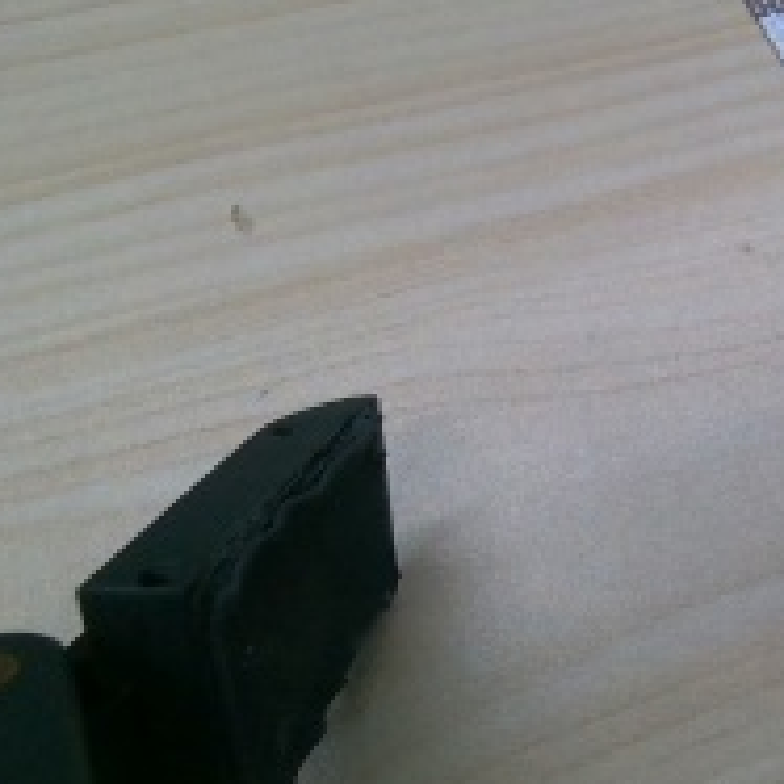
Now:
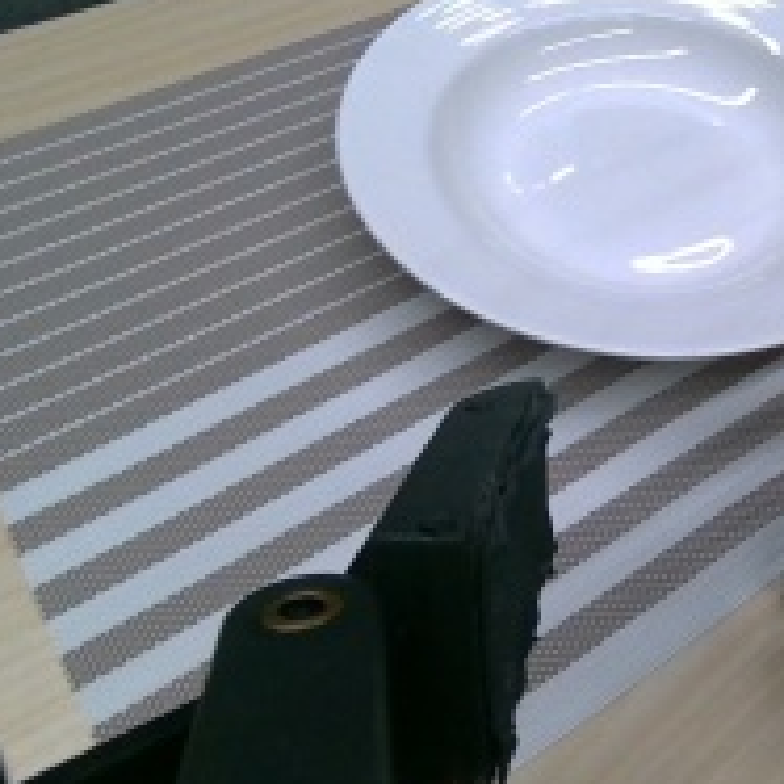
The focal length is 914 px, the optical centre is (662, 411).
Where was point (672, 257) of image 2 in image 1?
out of view
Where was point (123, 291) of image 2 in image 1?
out of view
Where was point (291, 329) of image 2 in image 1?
out of view
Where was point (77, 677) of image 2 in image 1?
[761, 8]
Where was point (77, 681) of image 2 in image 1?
[762, 12]
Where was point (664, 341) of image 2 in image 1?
out of view
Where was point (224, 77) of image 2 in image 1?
out of view
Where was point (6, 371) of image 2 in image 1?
out of view
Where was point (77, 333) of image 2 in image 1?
out of view
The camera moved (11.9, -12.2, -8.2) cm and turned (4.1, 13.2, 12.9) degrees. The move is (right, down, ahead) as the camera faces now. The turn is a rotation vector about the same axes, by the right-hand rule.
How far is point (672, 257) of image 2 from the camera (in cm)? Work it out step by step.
Same point in image 1: out of view, so can't triangulate
Depth by eye ~ 32.1 cm
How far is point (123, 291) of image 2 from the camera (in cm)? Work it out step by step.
Same point in image 1: out of view, so can't triangulate
Depth by eye ~ 30.1 cm
